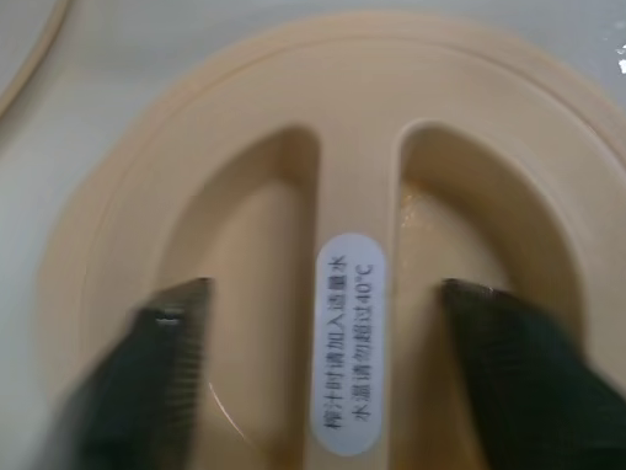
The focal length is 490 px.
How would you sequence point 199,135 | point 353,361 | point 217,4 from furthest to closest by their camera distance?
point 217,4, point 199,135, point 353,361

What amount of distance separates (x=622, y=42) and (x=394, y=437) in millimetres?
106

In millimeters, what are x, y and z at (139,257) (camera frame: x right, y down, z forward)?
(-38, 5, 104)

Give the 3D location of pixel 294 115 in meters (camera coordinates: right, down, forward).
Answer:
(-0.004, -0.026, 0.105)

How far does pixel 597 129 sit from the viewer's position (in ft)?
0.334

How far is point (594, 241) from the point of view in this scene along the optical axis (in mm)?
97

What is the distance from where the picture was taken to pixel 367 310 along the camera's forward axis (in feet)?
0.290

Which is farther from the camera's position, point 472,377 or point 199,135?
point 199,135

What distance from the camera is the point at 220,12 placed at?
0.445 feet

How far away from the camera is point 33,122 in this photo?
0.144m

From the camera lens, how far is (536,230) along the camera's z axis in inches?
4.01

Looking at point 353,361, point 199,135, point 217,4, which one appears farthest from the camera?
point 217,4

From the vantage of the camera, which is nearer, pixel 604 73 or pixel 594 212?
pixel 594 212

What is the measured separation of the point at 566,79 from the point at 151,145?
91 mm

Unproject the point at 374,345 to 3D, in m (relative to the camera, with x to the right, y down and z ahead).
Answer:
(0.011, 0.020, 0.087)

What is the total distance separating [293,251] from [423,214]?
0.031m

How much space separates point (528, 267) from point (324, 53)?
2.52 inches

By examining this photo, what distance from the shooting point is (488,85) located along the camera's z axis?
0.341ft

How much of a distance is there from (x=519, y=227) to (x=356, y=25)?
2.22 inches

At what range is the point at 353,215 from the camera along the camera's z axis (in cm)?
9.4

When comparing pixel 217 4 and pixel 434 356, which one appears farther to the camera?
pixel 217 4

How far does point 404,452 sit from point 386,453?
0.017 m

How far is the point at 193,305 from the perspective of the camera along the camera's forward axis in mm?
92
